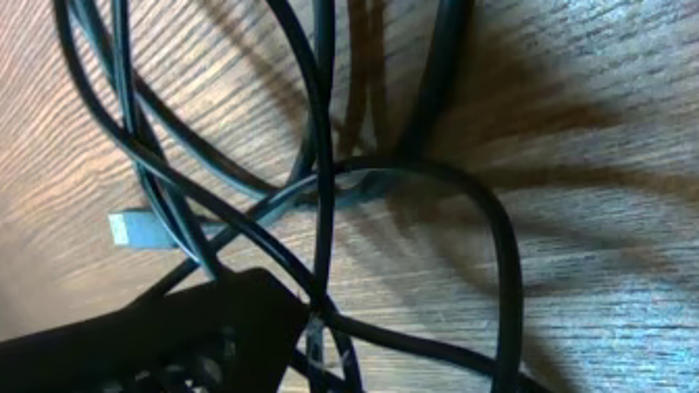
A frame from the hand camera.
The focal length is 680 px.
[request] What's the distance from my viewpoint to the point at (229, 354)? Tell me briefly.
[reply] Estimated at 13.1 centimeters.
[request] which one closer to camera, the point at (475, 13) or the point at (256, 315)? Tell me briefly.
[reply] The nearer one is the point at (475, 13).
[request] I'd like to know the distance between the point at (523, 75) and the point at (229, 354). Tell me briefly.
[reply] Looks like 7.4 centimeters.
